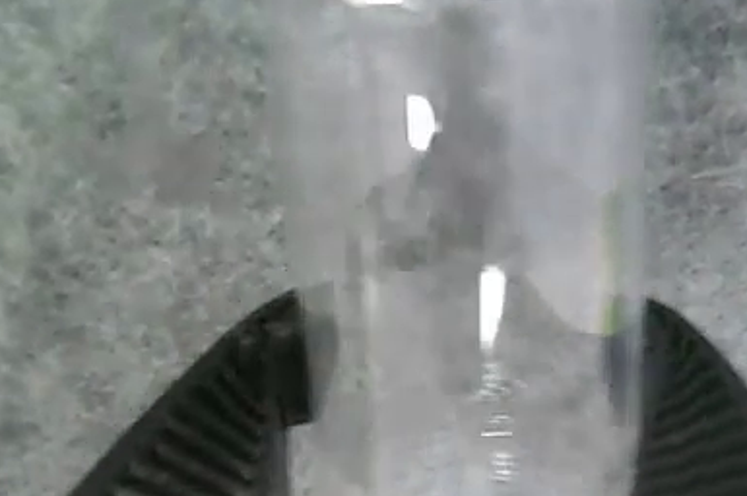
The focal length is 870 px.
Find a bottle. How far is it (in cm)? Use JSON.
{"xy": [460, 2], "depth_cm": 11.5}
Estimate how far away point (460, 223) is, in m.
0.12
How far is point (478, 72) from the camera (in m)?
0.12
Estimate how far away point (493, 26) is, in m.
0.12
